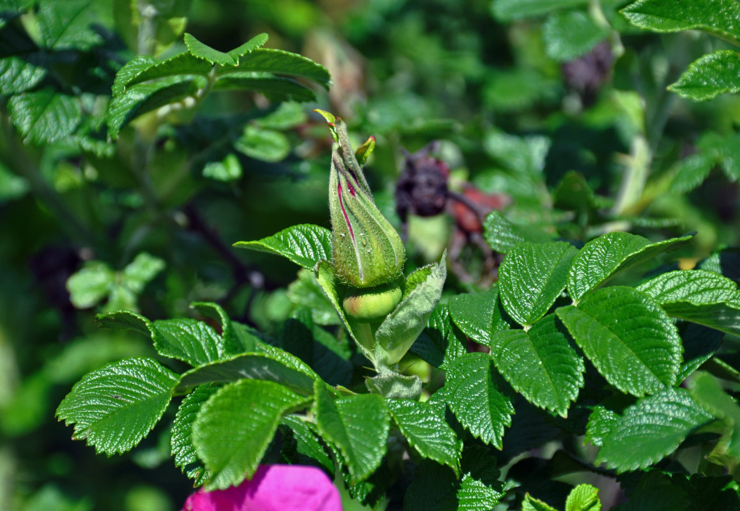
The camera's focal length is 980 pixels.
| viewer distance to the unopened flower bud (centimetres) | 21.5 |
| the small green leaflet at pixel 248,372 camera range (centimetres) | 21.3 |
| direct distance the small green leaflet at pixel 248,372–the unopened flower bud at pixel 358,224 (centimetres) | 4.0 |
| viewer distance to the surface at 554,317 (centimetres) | 22.9 |
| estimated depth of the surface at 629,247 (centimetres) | 23.0 |
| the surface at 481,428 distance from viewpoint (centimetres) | 22.0 |
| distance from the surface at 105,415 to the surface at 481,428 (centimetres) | 8.7 |
